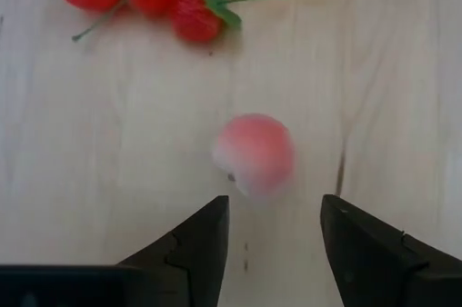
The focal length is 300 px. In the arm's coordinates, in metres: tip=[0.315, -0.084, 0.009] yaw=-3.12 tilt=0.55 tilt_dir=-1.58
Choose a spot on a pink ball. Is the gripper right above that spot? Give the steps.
Pink ball: pixel (254, 153)
Spot straight below the gripper: (264, 210)
Gap right in the picture ≈ -0.006 m
Gap up in the picture ≈ 0.018 m
Picture right, in the arm's axes = (cos(yaw), sin(yaw)) = (cos(-3.12), sin(-3.12)) = (-1.000, -0.022)
Picture up, in the arm's axes = (-sin(yaw), cos(yaw)) = (0.022, -1.000)
Move = gap right · picture right + gap up · picture up = -0.006 · (-1.000, -0.022) + 0.018 · (0.022, -1.000) = (0.006, -0.018) m
Goal = tip + move = (0.315, -0.084) + (0.006, -0.018) = (0.321, -0.102) m
Length of the move = √(0.006² + (-0.018)²) = 0.019 m
Lined up (within 0.02 m)? 0.019 < 0.02, so yes
